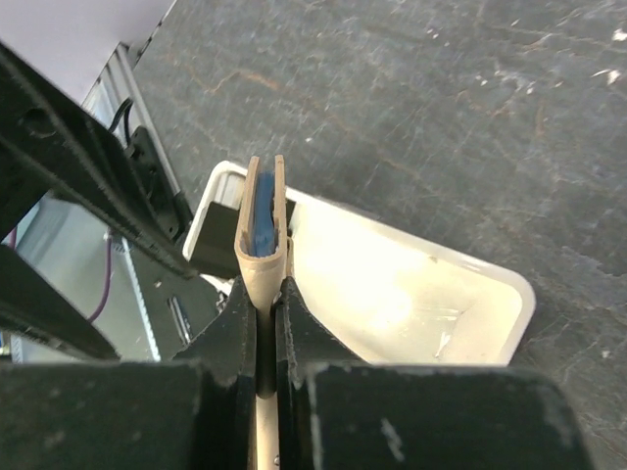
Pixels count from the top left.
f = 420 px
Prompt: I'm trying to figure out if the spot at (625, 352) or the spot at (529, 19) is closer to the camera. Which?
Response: The spot at (625, 352).

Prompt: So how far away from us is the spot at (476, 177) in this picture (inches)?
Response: 11.8 inches.

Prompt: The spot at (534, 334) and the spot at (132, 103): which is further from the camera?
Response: The spot at (132, 103).

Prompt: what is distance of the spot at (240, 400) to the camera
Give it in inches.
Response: 1.8 inches.

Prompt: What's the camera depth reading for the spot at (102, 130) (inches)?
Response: 6.9 inches.

